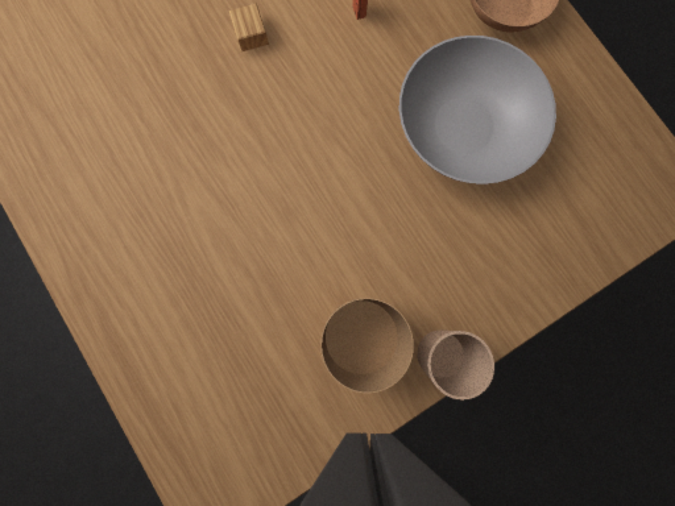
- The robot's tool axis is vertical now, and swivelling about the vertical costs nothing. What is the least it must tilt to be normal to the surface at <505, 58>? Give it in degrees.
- roughly 60°
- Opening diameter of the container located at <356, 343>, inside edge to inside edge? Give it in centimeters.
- roughly 9.4 centimetres
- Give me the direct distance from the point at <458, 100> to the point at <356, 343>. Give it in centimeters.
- roughly 35.4 centimetres
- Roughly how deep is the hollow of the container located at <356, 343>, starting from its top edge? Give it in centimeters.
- roughly 7.8 centimetres
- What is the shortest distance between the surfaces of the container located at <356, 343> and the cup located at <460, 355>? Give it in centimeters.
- roughly 2.0 centimetres
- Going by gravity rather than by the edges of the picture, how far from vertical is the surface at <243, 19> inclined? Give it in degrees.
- roughly 90°
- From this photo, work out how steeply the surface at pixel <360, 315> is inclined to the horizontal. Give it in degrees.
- roughly 0°
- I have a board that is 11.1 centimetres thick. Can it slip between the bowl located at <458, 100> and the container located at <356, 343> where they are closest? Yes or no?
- yes
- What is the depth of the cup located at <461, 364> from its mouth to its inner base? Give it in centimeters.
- roughly 6.9 centimetres
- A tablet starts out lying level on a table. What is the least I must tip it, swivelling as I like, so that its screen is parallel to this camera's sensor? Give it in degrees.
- roughly 7°
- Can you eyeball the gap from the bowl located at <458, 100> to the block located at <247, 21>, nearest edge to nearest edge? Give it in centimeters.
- roughly 19.8 centimetres
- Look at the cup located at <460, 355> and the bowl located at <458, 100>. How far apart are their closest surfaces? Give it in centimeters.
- roughly 17.5 centimetres
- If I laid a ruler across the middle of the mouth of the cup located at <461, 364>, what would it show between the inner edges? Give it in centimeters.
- roughly 6.5 centimetres
